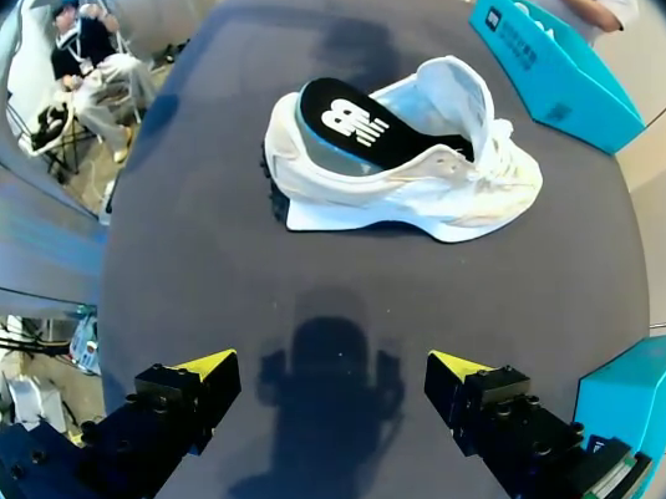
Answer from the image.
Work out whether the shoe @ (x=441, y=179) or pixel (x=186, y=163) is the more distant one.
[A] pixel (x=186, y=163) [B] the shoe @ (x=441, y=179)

A

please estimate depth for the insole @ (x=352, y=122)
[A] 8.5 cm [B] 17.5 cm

B

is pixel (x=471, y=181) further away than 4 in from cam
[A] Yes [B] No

A

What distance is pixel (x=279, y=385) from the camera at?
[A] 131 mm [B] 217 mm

B

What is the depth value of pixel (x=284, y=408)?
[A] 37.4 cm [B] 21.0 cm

B

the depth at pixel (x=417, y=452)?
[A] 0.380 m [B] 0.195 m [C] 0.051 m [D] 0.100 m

B

